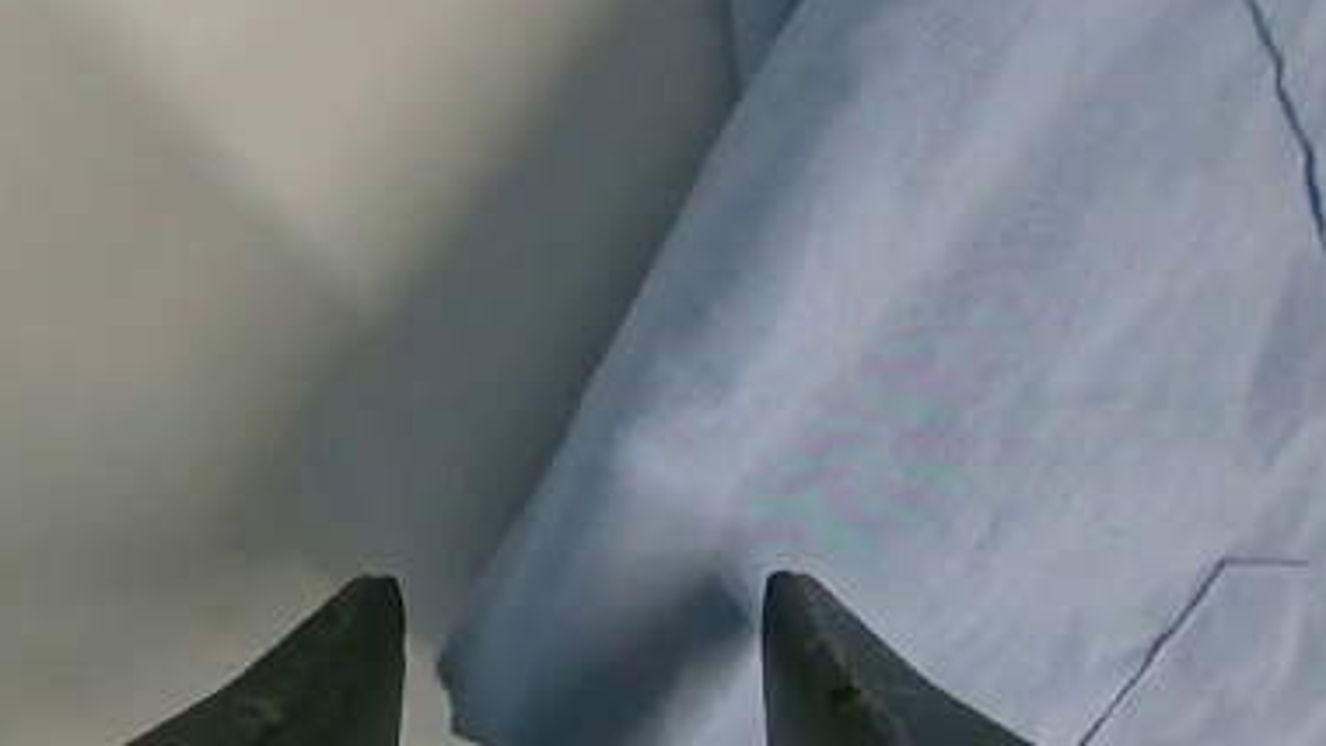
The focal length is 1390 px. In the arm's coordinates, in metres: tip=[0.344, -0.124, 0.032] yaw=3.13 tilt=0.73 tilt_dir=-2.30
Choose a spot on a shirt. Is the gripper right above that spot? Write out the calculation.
Shirt: at (1107, 229)
Spot straight below the gripper: (564, 598)
Gap right in the image ~ 0.079 m
Gap up in the image ~ 0.032 m
Image right, in the arm's axes = (cos(yaw), sin(yaw)) = (cos(3.13), sin(3.13)) = (-1.000, 0.012)
Image up, in the arm's axes = (-sin(yaw), cos(yaw)) = (-0.012, -1.000)
Move = gap right * image right + gap up * image up = 0.079 * (-1.000, 0.012) + 0.032 * (-0.012, -1.000) = (-0.079, -0.031) m
New position = tip + move = (0.344, -0.124) + (-0.079, -0.031) = (0.265, -0.155) m
Distance to move = sqrt((-0.079)**2 + (-0.031)**2) = 0.085 m
Lined up (within 0.02 m)? 0.085 >= 0.02, so no
